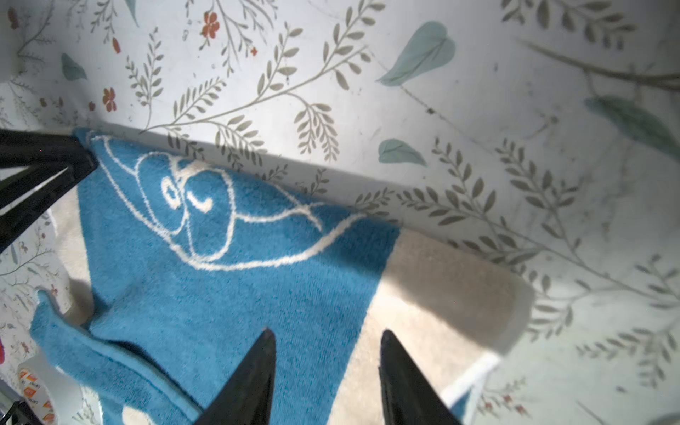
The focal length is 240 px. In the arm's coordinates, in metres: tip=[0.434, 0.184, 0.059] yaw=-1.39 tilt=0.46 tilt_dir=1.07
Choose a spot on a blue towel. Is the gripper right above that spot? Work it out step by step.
Blue towel: pixel (218, 255)
Where the gripper would land: (350, 294)
Error right in the picture ≈ -0.087 m
Error up in the picture ≈ 0.010 m
Picture right, in the arm's axes = (cos(yaw), sin(yaw)) = (cos(-1.39), sin(-1.39)) = (0.180, -0.984)
Picture up, in the arm's axes = (-sin(yaw), cos(yaw)) = (0.984, 0.180)
Move = error right * picture right + error up * picture up = -0.087 * (0.180, -0.984) + 0.010 * (0.984, 0.180) = (-0.006, 0.087) m
New position = tip + move = (0.434, 0.184) + (-0.006, 0.087) = (0.428, 0.271) m
Length of the move = sqrt((-0.006)^2 + 0.087^2) = 0.087 m
Lined up (within 0.02 m)? 0.087 >= 0.02, so no
